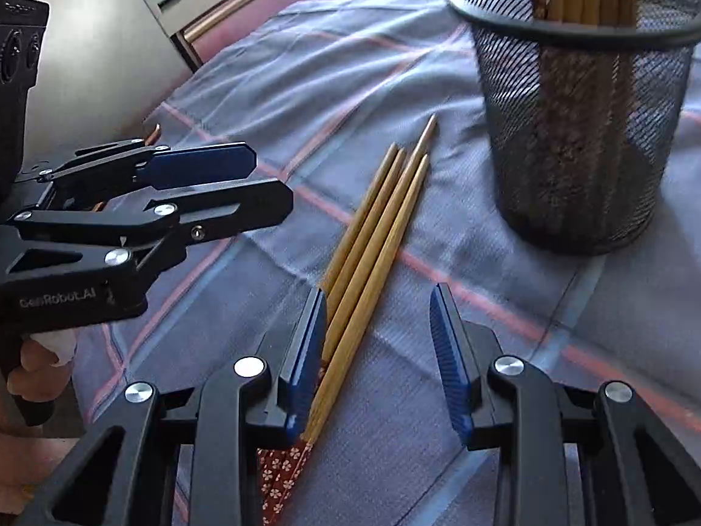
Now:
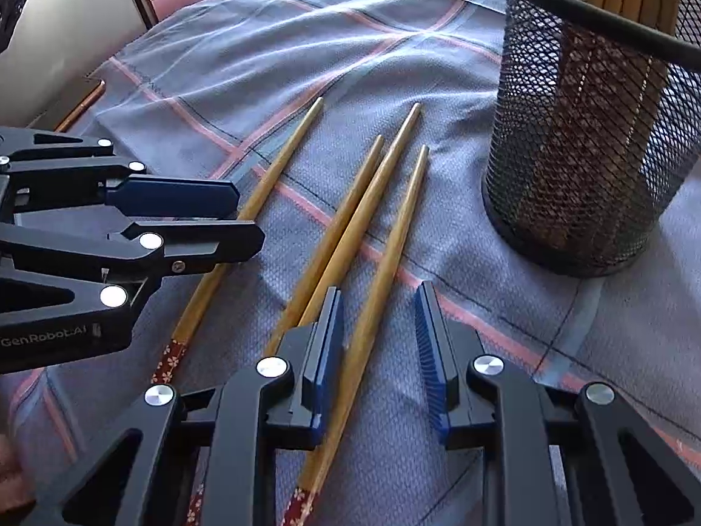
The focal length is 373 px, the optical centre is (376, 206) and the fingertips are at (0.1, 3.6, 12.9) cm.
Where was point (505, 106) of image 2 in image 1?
[493, 110]
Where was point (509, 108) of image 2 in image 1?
[497, 112]
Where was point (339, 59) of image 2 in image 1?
[364, 83]
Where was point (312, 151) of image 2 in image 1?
[345, 170]
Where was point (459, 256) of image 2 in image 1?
[469, 248]
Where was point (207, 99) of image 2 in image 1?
[252, 134]
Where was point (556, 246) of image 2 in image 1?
[554, 228]
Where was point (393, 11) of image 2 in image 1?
[410, 30]
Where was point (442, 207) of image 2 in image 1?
[456, 206]
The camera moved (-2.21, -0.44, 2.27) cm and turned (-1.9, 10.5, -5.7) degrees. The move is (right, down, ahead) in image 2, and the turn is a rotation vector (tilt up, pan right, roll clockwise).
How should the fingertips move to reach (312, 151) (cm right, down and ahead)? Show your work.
Match in image 1: (345, 170)
Lens distortion: small
With the camera's turn undone = (345, 170) rotated by (1.9, -10.5, 5.7) degrees = (279, 150)
Disparity in x = 279 - 312 = -33 px
Pixels from centre = 279 - 376 = -97 px
Depth = (focal length * move right - pixels from centre * move ahead) / disparity = (373 * (-2.21) - (-97) * 2.27) / (-33) = (-824.33 - (-220.19)) / (-33) = -604.14 / (-33) = 18.3 cm
Right of the camera = (x - centre x) * depth / focal length = (312 - 376) * 18.3 / 373 = -3.1 cm
Down from the camera = (y - centre y) * depth / focal length = (151 - 206) * 18.3 / 373 = -2.7 cm
From the fingertips = (right, down, depth) - fingertips = (-3.1, -2.7, 18.3) - (0.1, 3.6, 12.9) = (-3.2, -6.3, 5.4) cm
Between the fingers? no
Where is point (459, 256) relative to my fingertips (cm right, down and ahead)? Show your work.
Match in image 1: (469, 248)
Lens distortion: small
With the camera's turn undone = (469, 248) rotated by (1.9, -10.5, 5.7) degrees = (395, 240)
Disparity in x = 395 - 459 = -64 px
Pixels from centre = 395 - 376 = 19 px
Depth = (focal length * move right - pixels from centre * move ahead) / disparity = (373 * (-2.21) - 19 * 2.27) / (-64) = (-824.33 - 43.13) / (-64) = -867.46 / (-64) = 13.6 cm
Right of the camera = (x - centre x) * depth / focal length = (459 - 376) * 13.6 / 373 = 3.0 cm
Down from the camera = (y - centre y) * depth / focal length = (256 - 206) * 13.6 / 373 = 1.8 cm
From the fingertips = (right, down, depth) - fingertips = (3.0, 1.8, 13.6) - (0.1, 3.6, 12.9) = (2.9, -1.8, 0.7) cm
Between the fingers? maybe
